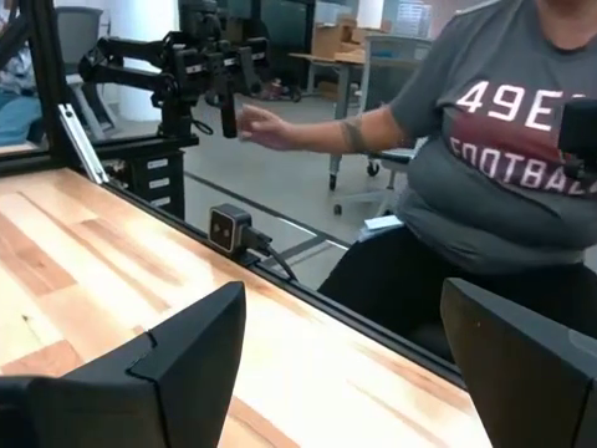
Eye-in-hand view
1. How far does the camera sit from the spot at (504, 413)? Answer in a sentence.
The distance from the camera to the spot at (504, 413) is 0.078 m.
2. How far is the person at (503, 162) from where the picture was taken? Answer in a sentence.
The camera is separated from the person at (503, 162) by 0.587 m.
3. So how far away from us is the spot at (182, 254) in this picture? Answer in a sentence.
Along the camera's viewing axis, the spot at (182, 254) is 0.476 m out.
